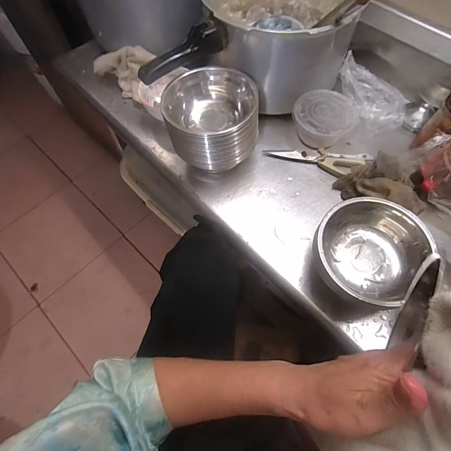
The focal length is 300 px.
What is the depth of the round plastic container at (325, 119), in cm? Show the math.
Endpoints: (292, 116), (359, 116)
Physical span ≈ 12.5 cm
Span in pixels = 359 - 292 = 67 px
Distance from the camera = focal length · physical span / span in pixels = 300 · 12.5 / 67 = 56.0 cm
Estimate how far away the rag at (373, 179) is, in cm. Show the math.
Endpoints: (332, 184), (425, 203)
Physical span ≈ 15.7 cm
Span in pixels = √((425 - 332)² + (203 - 184)²) = 95 px
Distance from the camera = focal length · physical span / span in pixels = 300 · 15.7 / 95 = 49.6 cm
